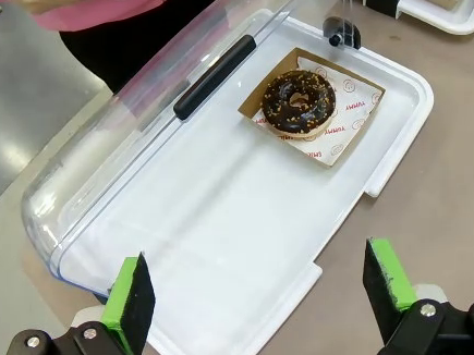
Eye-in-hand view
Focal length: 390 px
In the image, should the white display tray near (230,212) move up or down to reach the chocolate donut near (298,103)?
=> up
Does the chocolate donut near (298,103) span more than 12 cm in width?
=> No
